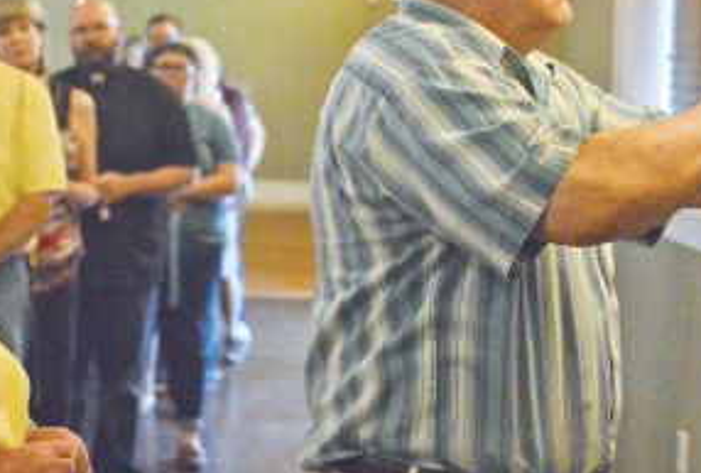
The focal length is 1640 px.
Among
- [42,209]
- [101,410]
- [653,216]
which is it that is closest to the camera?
[653,216]

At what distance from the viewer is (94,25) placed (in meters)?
5.24

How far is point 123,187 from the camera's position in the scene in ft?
16.7

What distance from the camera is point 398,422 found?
6.31 feet

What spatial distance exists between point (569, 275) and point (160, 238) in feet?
11.2

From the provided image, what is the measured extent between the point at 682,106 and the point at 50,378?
1.98 meters

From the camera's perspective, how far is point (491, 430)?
1.89 metres

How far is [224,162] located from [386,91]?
15.9ft

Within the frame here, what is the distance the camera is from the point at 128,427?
512 centimetres

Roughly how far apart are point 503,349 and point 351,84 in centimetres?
35

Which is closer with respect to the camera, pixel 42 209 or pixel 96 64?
pixel 42 209

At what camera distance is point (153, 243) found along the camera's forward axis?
203 inches

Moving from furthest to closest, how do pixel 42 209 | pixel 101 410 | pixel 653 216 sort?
pixel 101 410, pixel 42 209, pixel 653 216

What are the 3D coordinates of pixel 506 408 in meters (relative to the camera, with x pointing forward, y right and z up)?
(1.89, 0.18, -0.20)

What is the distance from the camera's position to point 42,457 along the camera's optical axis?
1767 millimetres

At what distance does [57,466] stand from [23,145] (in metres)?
2.34

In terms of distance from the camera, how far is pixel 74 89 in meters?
5.07

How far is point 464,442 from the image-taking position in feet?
6.21

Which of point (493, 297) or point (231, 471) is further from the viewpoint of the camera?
point (231, 471)

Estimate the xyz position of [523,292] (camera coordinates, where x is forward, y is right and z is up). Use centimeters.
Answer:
(188, 20, -6)

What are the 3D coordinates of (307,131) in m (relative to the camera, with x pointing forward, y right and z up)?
(15.91, -0.42, 1.03)

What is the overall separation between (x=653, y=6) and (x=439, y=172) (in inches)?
114

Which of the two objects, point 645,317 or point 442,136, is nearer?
point 442,136
